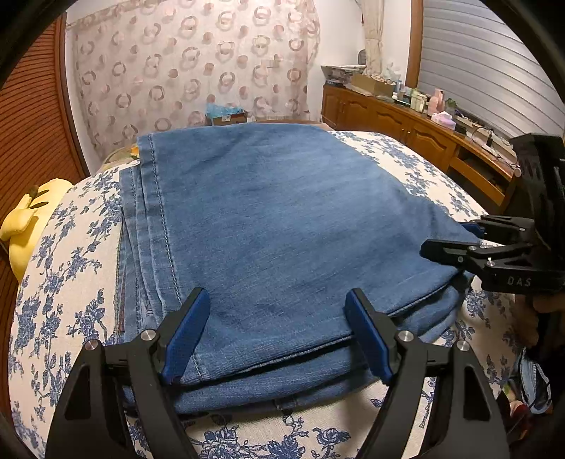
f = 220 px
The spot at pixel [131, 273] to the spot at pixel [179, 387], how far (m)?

0.1 metres.

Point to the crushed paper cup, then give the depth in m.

I can't answer that: there isn't a crushed paper cup in the photo.

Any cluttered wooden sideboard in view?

Yep.

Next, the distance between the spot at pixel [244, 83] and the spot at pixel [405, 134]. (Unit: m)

1.4 metres.

